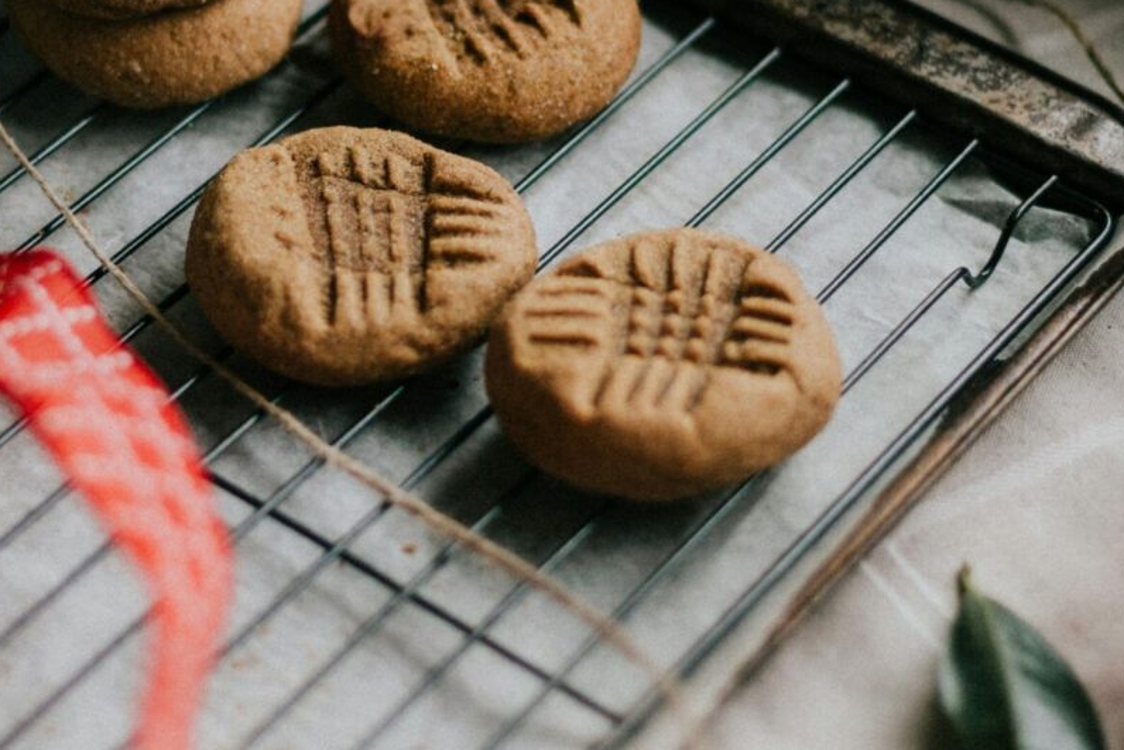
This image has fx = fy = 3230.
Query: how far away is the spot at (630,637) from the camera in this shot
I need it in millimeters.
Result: I'd estimate 539mm.
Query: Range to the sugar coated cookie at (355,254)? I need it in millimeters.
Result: Looks like 582mm.
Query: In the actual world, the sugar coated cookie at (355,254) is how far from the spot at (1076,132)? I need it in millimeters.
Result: Straight line: 139mm.
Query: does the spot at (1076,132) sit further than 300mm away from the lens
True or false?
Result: True.
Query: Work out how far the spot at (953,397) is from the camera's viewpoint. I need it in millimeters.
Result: 566mm, roughly.
